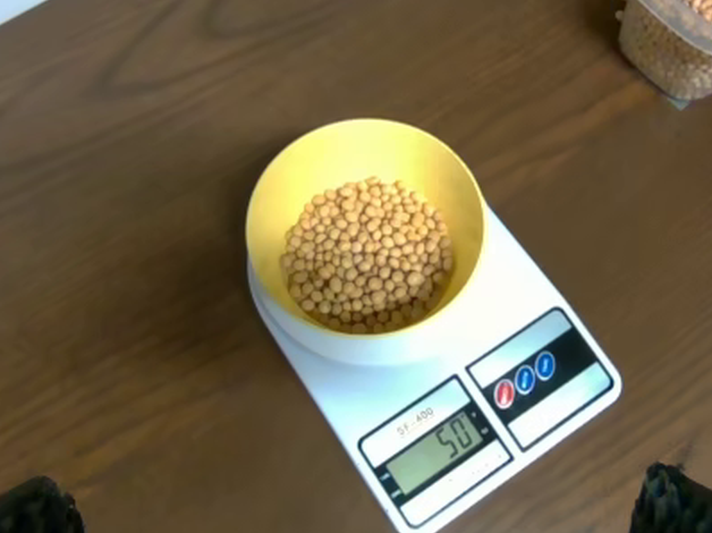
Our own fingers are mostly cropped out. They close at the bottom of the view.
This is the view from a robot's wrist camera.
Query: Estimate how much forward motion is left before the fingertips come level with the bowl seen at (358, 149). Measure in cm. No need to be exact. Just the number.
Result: 26
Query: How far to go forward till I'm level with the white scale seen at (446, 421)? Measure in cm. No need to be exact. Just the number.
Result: 19
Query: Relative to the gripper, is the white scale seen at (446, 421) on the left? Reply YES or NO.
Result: NO
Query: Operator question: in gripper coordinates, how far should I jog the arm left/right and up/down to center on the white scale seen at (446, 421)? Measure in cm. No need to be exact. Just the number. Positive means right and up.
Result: [5, -13]
